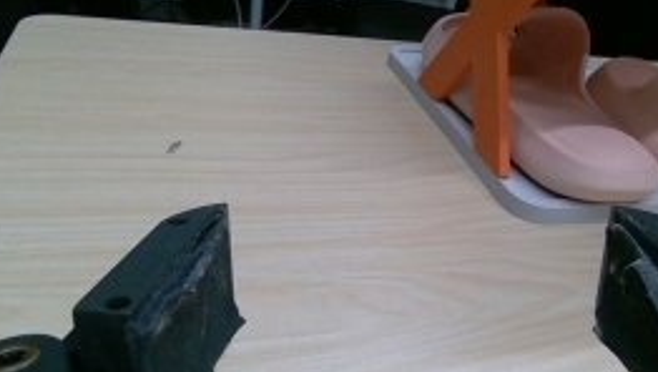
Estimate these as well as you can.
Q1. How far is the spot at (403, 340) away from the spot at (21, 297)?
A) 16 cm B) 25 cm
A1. A) 16 cm

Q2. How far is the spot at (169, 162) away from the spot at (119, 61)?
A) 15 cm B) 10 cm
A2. A) 15 cm

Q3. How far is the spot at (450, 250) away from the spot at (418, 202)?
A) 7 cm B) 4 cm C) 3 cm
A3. B) 4 cm

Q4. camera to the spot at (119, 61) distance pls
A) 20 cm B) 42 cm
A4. B) 42 cm

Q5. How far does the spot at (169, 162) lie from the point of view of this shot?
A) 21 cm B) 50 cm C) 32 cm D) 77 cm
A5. C) 32 cm

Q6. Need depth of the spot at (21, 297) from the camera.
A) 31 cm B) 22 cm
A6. B) 22 cm

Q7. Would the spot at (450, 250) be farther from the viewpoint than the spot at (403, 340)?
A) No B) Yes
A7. B) Yes

